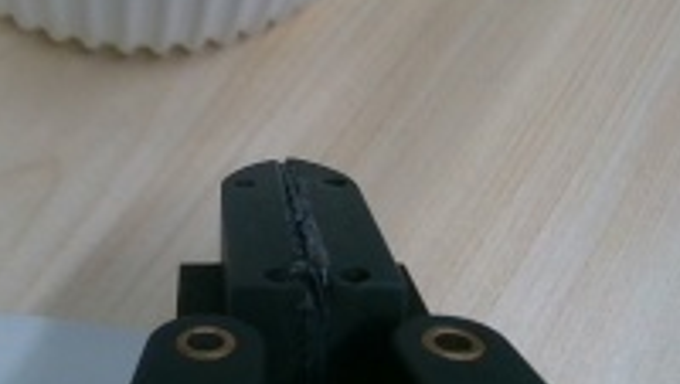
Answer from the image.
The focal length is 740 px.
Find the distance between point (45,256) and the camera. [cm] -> In this image, the depth of point (45,256) is roughly 13.5 cm.
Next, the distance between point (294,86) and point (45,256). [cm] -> Measured in 3D, the distance from point (294,86) to point (45,256) is 6.7 cm.
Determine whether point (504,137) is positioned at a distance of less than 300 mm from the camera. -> Yes.
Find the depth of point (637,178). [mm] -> Point (637,178) has a depth from the camera of 183 mm.
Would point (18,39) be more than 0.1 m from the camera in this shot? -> Yes.
